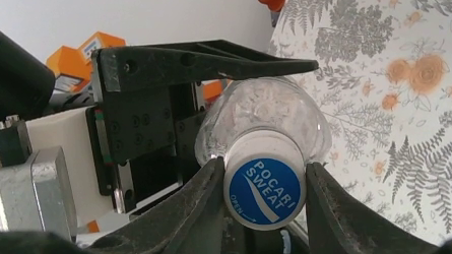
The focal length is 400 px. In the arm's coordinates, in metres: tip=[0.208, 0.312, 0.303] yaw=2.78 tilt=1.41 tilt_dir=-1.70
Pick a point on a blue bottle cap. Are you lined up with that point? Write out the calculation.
Blue bottle cap: pixel (265, 191)
Going straight down, the gripper lands at: (265, 167)
Gap right in the image ~ 0.004 m
Gap up in the image ~ -0.011 m
Image right, in the arm's axes = (cos(yaw), sin(yaw)) = (cos(2.78), sin(2.78)) = (-0.935, 0.354)
Image up, in the arm's axes = (-sin(yaw), cos(yaw)) = (-0.354, -0.935)
Move = gap right * image right + gap up * image up = 0.004 * (-0.935, 0.354) + (-0.011) * (-0.354, -0.935) = (0.000, 0.012) m
New position = tip + move = (0.208, 0.312) + (0.000, 0.012) = (0.208, 0.324) m
Distance to move = sqrt(0.000**2 + 0.012**2) = 0.012 m
Lined up (within 0.02 m)? 0.012 < 0.02, so yes
